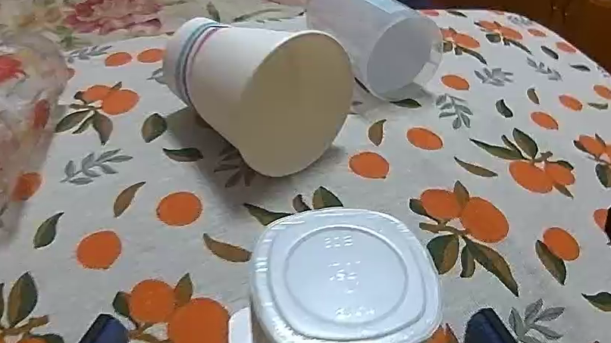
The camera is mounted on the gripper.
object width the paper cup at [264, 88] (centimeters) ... 6.2
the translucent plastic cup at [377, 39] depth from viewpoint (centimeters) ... 25.0
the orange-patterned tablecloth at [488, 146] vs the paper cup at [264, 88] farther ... orange-patterned tablecloth
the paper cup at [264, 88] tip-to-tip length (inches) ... 3.7
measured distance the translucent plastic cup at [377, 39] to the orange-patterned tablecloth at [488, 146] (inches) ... 3.5
